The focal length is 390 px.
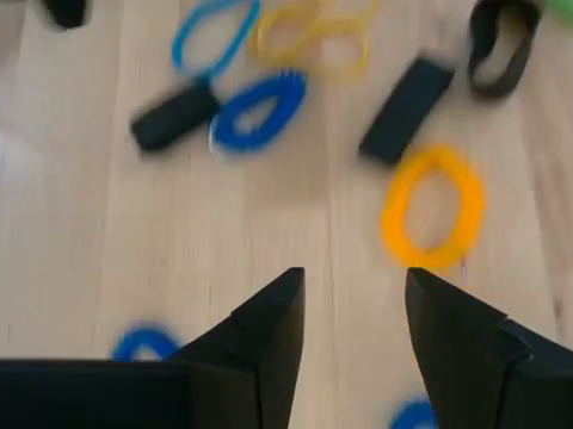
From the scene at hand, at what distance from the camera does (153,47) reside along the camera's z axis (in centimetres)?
26.3

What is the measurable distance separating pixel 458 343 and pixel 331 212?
0.416 ft

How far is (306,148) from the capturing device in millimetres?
207

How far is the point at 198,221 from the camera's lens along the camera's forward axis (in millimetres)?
221

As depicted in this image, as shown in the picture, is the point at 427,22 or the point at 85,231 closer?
the point at 427,22

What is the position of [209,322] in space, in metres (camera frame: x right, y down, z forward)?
(-0.040, 0.057, 0.205)

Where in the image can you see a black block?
[406, 107]

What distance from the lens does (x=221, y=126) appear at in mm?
224

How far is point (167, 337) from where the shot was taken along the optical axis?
20.9cm

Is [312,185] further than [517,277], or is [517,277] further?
[312,185]

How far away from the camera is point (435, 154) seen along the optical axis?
0.18 meters

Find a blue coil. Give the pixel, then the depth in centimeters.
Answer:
(258, 112), 22.2 centimeters

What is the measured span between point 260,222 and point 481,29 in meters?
0.14

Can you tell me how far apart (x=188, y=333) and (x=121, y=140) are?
0.429ft

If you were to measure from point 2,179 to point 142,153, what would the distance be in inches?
4.59

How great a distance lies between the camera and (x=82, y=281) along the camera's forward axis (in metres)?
0.24

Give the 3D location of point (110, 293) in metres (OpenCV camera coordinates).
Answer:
(-0.101, 0.046, 0.232)

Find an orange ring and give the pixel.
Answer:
(432, 205)

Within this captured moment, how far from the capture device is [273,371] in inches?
2.63
